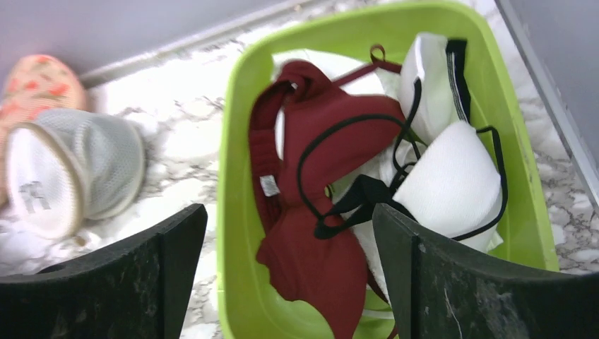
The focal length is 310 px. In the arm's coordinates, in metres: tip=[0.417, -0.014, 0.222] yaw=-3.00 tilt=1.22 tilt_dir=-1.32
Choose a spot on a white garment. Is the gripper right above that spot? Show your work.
White garment: pixel (453, 169)
Spot straight below the gripper: (322, 230)
Error right in the picture ≈ 0.096 m
Error up in the picture ≈ 0.042 m
Picture right, in the arm's axes = (cos(yaw), sin(yaw)) = (cos(-3.00), sin(-3.00)) = (-0.990, -0.141)
Picture up, in the arm's axes = (-sin(yaw), cos(yaw)) = (0.141, -0.990)
Move = error right × picture right + error up × picture up = 0.096 × (-0.990, -0.141) + 0.042 × (0.141, -0.990) = (-0.089, -0.055) m
Target = tip + move = (0.417, -0.014) + (-0.089, -0.055) = (0.328, -0.069) m
Length of the move = √((-0.089)² + (-0.055)²) = 0.105 m
Lined up (within 0.02 m)? 0.105 ≥ 0.02, so no
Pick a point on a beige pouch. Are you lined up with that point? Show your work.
Beige pouch: pixel (42, 181)
Spot straight below the gripper: (322, 230)
Error right in the picture ≈ -0.356 m
Error up in the picture ≈ 0.080 m
Picture right, in the arm's axes = (cos(yaw), sin(yaw)) = (cos(-3.00), sin(-3.00)) = (-0.990, -0.141)
Picture up, in the arm's axes = (-sin(yaw), cos(yaw)) = (0.141, -0.990)
Move = error right × picture right + error up × picture up = -0.356 × (-0.990, -0.141) + 0.080 × (0.141, -0.990) = (0.364, -0.029) m
Target = tip + move = (0.417, -0.014) + (0.364, -0.029) = (0.781, -0.043) m
Length of the move = √(0.364² + (-0.029)²) = 0.365 m
Lined up (within 0.02 m)? 0.365 ≥ 0.02, so no
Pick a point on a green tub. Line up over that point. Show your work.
Green tub: pixel (236, 148)
Spot straight below the gripper: (322, 230)
Error right in the picture ≈ -0.108 m
Error up in the picture ≈ 0.103 m
Picture right, in the arm's axes = (cos(yaw), sin(yaw)) = (cos(-3.00), sin(-3.00)) = (-0.990, -0.141)
Picture up, in the arm's axes = (-sin(yaw), cos(yaw)) = (0.141, -0.990)
Move = error right × picture right + error up × picture up = -0.108 × (-0.990, -0.141) + 0.103 × (0.141, -0.990) = (0.121, -0.087) m
Target = tip + move = (0.417, -0.014) + (0.121, -0.087) = (0.538, -0.101) m
Length of the move = √(0.121² + (-0.087)²) = 0.149 m
Lined up before moving (within 0.02 m)? 0.149 ≥ 0.02, so no
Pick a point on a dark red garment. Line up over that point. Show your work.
Dark red garment: pixel (342, 151)
Spot straight below the gripper: (322, 230)
Error right in the picture ≈ 0.015 m
Error up in the picture ≈ 0.069 m
Picture right, in the arm's axes = (cos(yaw), sin(yaw)) = (cos(-3.00), sin(-3.00)) = (-0.990, -0.141)
Picture up, in the arm's axes = (-sin(yaw), cos(yaw)) = (0.141, -0.990)
Move = error right × picture right + error up × picture up = 0.015 × (-0.990, -0.141) + 0.069 × (0.141, -0.990) = (-0.005, -0.070) m
Target = tip + move = (0.417, -0.014) + (-0.005, -0.070) = (0.412, -0.084) m
Length of the move = √((-0.005)² + (-0.070)²) = 0.070 m
Lined up before moving (within 0.02 m)? 0.070 ≥ 0.02, so no
